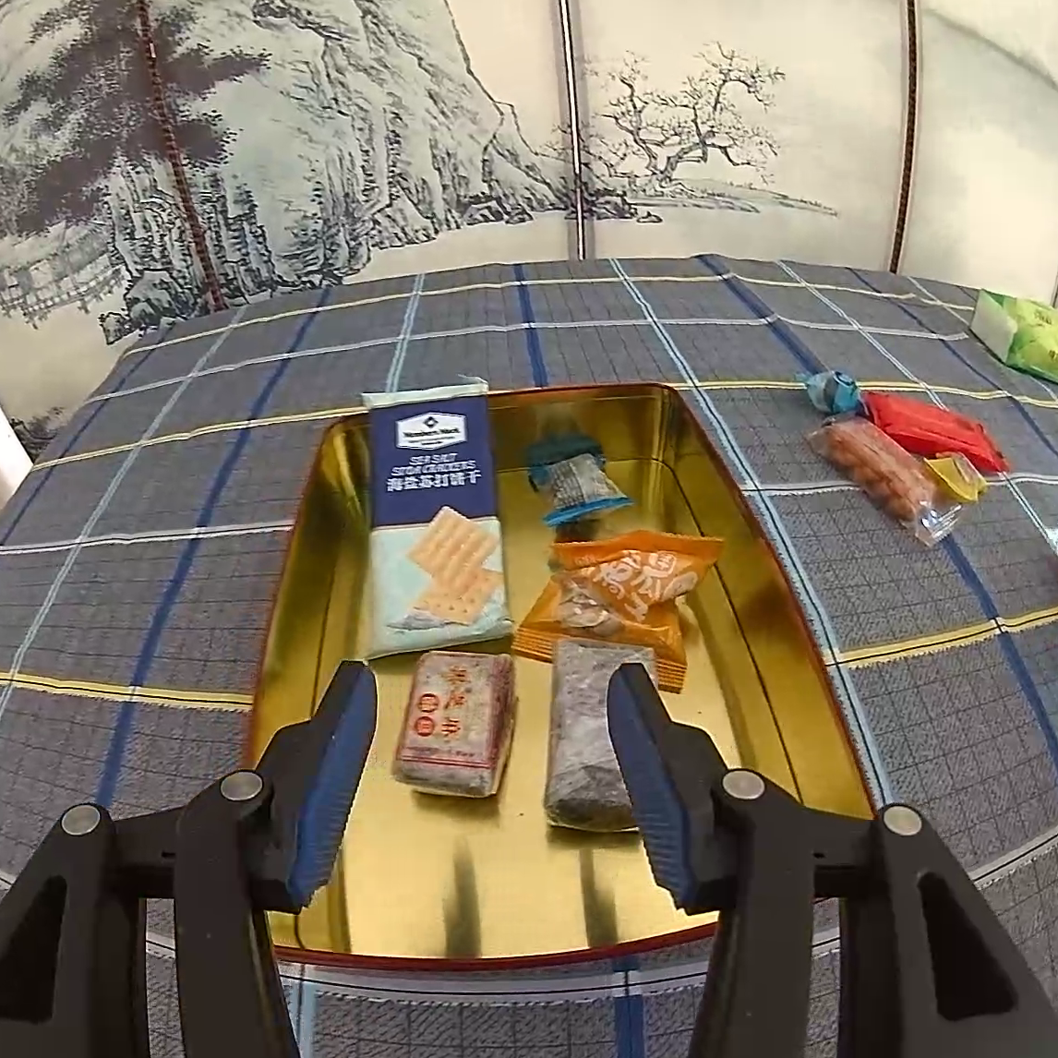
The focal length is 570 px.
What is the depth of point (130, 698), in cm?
22.0
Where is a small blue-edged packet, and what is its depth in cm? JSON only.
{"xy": [575, 486], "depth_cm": 26.0}
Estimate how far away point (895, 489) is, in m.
0.252
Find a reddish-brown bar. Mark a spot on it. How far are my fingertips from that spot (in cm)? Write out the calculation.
Where the fingertips would meet: at (491, 680), depth ≈ 13.1 cm
Reddish-brown bar: at (457, 722), depth ≈ 18.0 cm
Forward = object depth − fingertip depth = 18.0 − 13.1 = 4.9 cm
Right of the fingertips ≈ -1.1 cm
Down from the fingertips ≈ 2.8 cm
Straight-line distance = √(forward² + right² + down²) = √(4.9² + (-1.1)² + 2.8²) = 5.7 cm
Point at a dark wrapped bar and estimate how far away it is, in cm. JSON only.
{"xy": [584, 736], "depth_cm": 16.8}
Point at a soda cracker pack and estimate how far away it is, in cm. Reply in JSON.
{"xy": [437, 523], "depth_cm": 23.4}
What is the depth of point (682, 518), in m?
0.269
